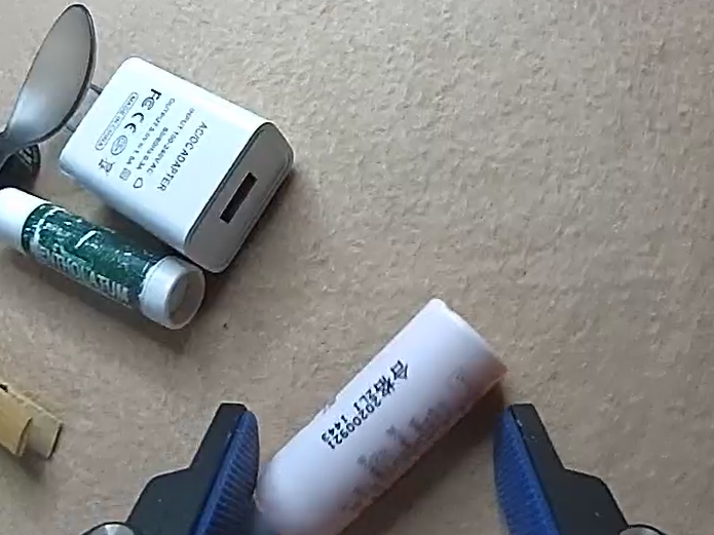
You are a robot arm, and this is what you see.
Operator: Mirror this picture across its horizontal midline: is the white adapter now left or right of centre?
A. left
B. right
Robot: A.
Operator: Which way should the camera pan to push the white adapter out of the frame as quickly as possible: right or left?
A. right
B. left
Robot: A.
